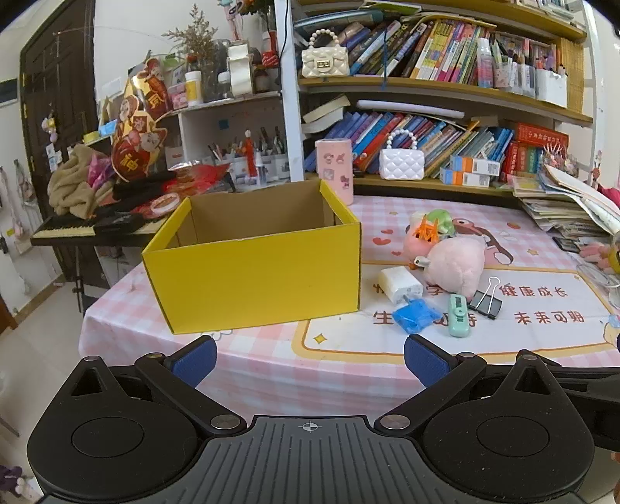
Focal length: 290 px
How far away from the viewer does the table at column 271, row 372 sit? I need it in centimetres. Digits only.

29.6

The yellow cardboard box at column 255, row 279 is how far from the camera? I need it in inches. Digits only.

12.3

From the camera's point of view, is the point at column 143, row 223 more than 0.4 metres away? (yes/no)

Yes.

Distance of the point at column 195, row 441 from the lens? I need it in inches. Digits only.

2.0

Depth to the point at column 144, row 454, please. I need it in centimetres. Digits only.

4.4

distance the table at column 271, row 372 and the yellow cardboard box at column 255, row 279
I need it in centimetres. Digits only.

10.2

